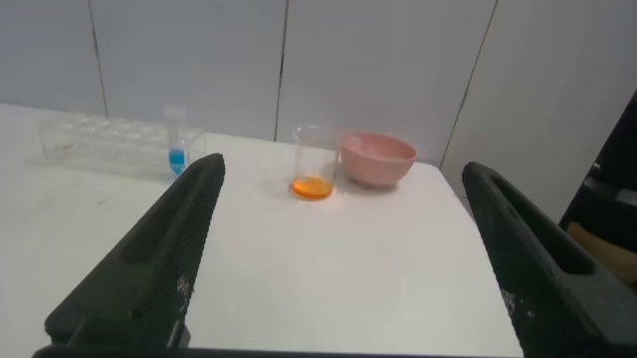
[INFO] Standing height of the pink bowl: 74 mm
